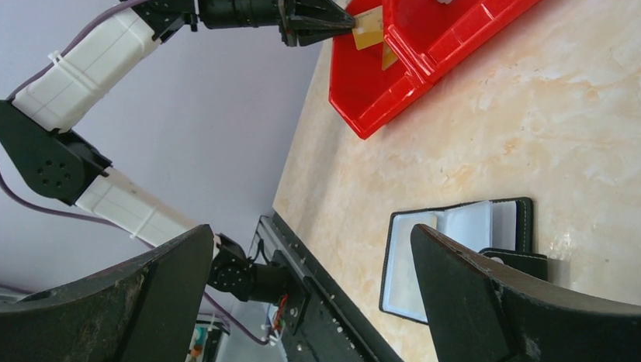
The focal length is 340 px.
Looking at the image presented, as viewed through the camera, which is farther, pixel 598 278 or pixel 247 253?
pixel 247 253

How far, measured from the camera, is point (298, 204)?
25.73 inches

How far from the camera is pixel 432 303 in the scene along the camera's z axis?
121mm

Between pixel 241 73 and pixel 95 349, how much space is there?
798mm

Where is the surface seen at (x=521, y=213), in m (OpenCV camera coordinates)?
(0.140, 0.023, 0.232)

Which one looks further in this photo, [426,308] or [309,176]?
[309,176]

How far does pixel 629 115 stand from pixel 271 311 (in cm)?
56.9

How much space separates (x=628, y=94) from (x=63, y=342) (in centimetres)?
28.0

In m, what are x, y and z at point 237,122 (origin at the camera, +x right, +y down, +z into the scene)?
(-0.202, -0.141, 0.814)

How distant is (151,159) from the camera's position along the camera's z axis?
2.504 feet

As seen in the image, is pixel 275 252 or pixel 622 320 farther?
pixel 275 252

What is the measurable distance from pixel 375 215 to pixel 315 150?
27.1 centimetres

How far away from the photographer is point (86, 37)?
389 mm

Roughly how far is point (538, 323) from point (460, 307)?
0.035 m

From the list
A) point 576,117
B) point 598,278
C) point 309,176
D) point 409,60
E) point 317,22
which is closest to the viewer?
point 598,278

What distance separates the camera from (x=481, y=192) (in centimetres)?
27.5

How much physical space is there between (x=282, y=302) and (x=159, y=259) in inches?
19.33

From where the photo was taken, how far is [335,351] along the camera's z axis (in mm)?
402

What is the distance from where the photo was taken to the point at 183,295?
11.2 cm

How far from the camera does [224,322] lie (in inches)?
33.89

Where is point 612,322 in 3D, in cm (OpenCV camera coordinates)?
(4.2, 2.0, 4.8)

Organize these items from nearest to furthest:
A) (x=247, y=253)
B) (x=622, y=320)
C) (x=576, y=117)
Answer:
(x=622, y=320) → (x=576, y=117) → (x=247, y=253)

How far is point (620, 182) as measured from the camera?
189mm
